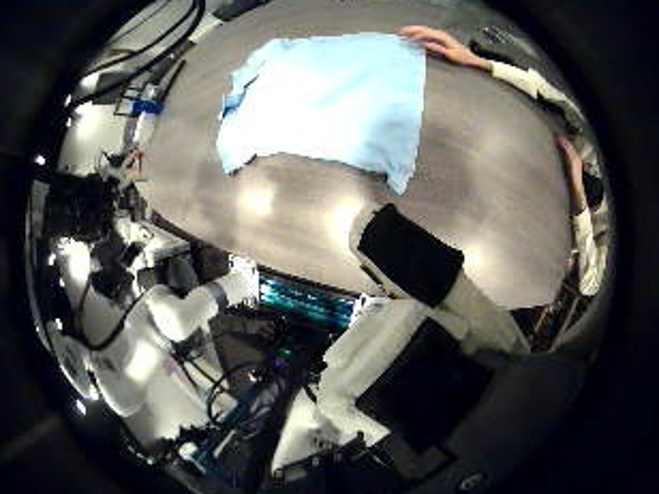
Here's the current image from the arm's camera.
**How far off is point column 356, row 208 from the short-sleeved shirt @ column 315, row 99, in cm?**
It comes to 25.0cm.

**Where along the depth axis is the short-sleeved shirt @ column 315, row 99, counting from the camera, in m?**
Approximately 0.259m.

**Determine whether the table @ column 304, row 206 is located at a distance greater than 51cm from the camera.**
no

